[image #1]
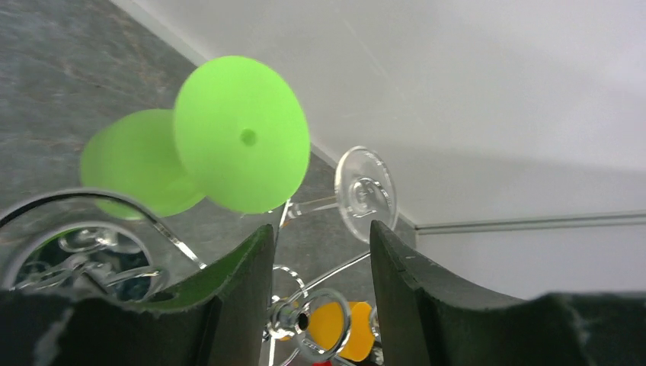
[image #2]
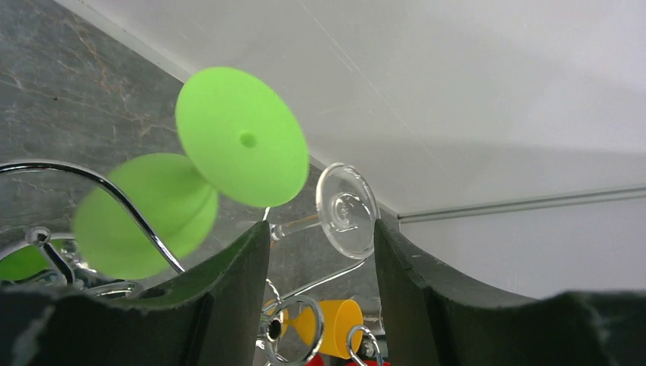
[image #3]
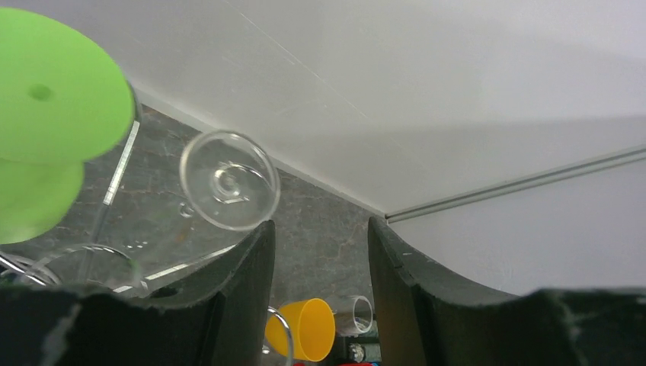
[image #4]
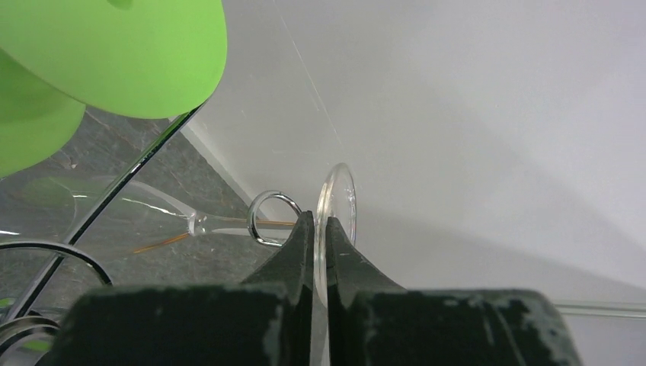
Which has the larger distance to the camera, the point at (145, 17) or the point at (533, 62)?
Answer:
The point at (533, 62).
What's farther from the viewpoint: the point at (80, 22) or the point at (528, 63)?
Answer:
The point at (528, 63).
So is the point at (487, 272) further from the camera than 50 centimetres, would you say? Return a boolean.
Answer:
True
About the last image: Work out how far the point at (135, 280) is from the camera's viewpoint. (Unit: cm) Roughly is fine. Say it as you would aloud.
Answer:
Forty-four centimetres.
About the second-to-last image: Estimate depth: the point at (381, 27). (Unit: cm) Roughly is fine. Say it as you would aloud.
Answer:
Forty-seven centimetres.
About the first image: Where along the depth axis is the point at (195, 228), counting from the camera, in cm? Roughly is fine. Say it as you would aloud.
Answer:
Forty-nine centimetres.
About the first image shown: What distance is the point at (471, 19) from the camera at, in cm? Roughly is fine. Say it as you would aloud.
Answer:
Forty-three centimetres.
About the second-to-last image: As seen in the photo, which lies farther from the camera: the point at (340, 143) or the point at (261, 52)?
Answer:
The point at (340, 143).
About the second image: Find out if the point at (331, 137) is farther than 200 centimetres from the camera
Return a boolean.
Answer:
False
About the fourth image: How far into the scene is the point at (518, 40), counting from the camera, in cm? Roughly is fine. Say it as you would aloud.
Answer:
Thirty-seven centimetres.
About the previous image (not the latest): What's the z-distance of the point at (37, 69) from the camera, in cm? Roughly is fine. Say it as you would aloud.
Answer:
Fifteen centimetres.
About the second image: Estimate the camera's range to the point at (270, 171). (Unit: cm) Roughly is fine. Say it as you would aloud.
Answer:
Seventeen centimetres.
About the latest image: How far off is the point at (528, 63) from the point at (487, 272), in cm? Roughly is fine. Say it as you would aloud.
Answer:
Fifty-five centimetres.
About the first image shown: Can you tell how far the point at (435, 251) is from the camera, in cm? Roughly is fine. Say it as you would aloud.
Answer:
One hundred ten centimetres.
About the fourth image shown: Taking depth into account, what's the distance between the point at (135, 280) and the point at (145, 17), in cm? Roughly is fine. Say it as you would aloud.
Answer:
Forty-four centimetres.
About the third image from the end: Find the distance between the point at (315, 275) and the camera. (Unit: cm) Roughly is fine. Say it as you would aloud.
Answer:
Seventy-two centimetres.
